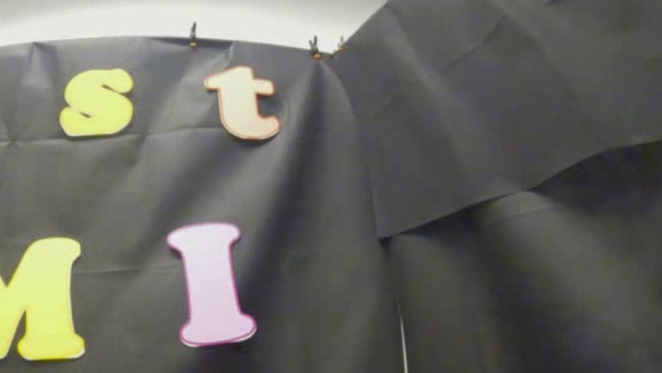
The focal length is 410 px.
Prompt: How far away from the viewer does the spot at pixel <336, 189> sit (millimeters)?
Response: Approximately 1086 millimeters.

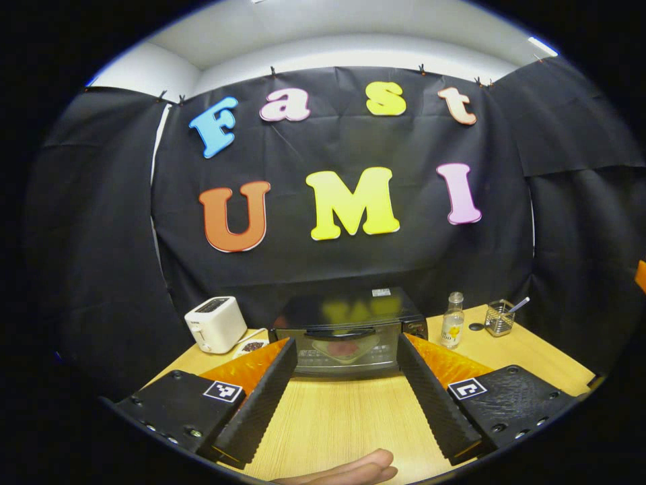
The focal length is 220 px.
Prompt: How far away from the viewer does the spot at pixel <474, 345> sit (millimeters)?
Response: Approximately 417 millimeters.

